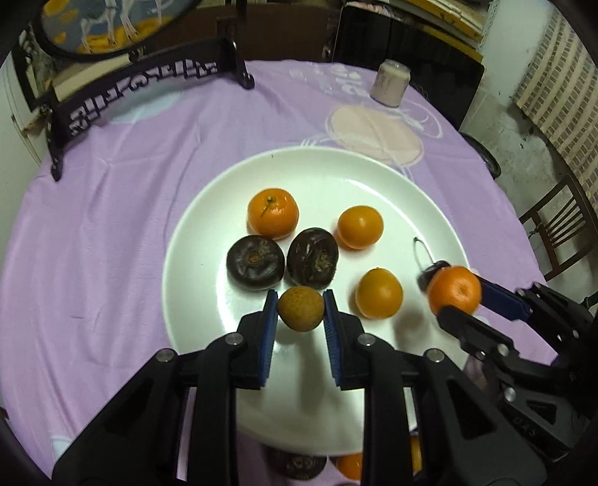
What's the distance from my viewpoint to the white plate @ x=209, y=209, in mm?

Approximately 171 mm.

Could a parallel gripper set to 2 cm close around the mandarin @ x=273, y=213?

No.

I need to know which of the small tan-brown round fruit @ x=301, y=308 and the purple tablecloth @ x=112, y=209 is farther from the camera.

The purple tablecloth.

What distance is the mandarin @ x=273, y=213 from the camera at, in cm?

Approximately 16.4 cm.

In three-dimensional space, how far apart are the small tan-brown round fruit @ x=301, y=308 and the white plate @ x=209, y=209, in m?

Approximately 0.112 m.

